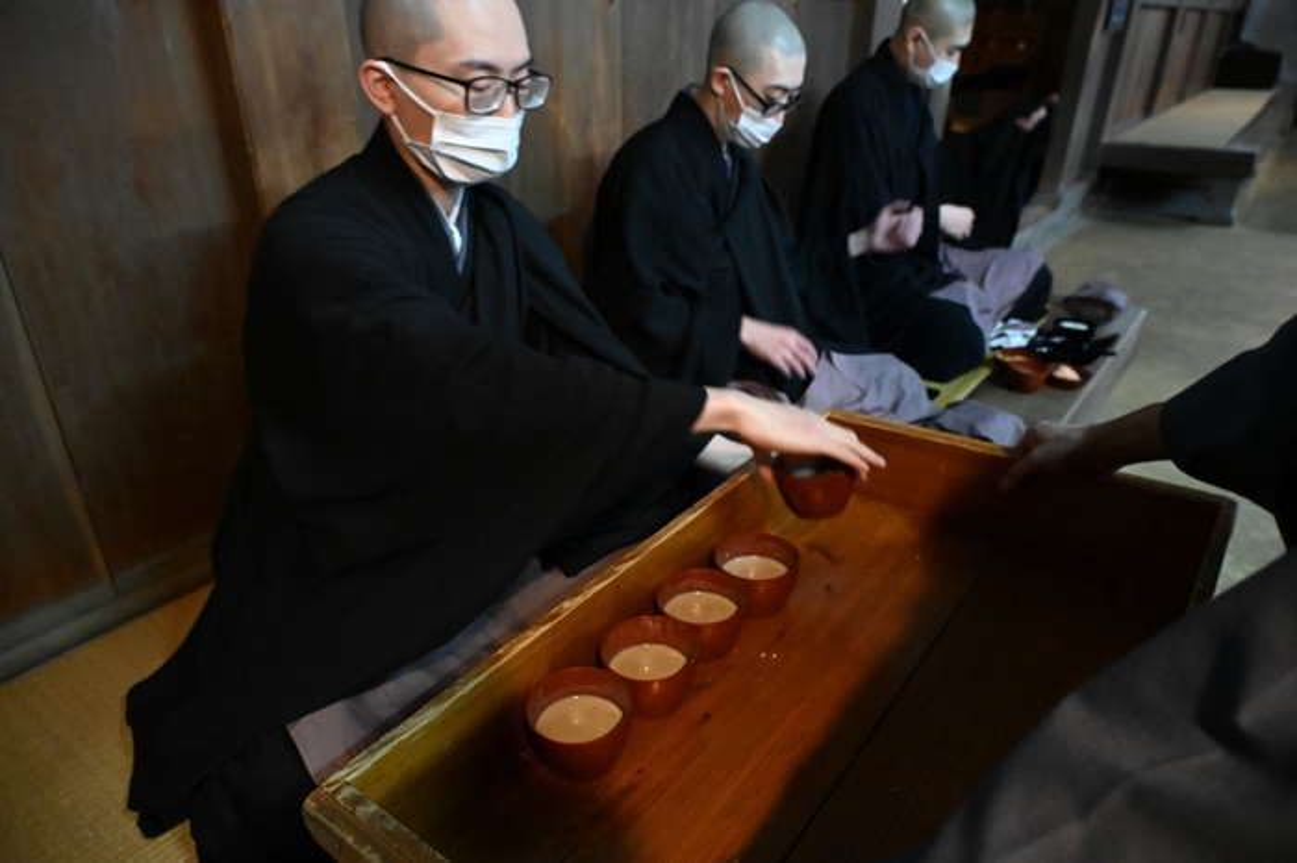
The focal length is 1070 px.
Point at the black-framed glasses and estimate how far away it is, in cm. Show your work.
Pixel: (491, 87)
Opposite edges: (384, 62), (549, 97)
Apparent size = sqrt((549 - 384)^2 + (97 - 62)^2) = 169 px
Real size ≈ 19.1 cm
Depth = focal length * real size / apparent size = 1070 * 19.1 / 169 = 120.9 cm
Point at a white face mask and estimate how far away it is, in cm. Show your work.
Pixel: (464, 141)
Opposite edges: (391, 117), (516, 160)
Apparent size = sqrt((516 - 391)^2 + (160 - 117)^2) = 132 px
Real size ≈ 14.7 cm
Depth = focal length * real size / apparent size = 1070 * 14.7 / 132 = 119.2 cm
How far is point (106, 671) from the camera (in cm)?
143.0
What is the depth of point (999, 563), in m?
1.080
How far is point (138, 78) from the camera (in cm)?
132.8
